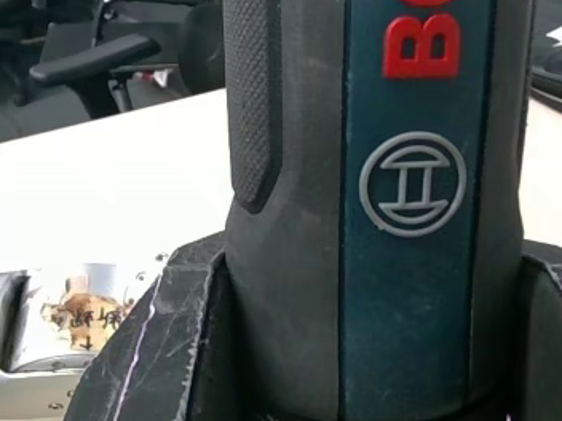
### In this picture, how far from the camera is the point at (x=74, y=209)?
That's 50 cm.

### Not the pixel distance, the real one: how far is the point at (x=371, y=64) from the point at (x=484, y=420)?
~5 cm

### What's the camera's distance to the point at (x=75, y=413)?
I'd estimate 6 cm.

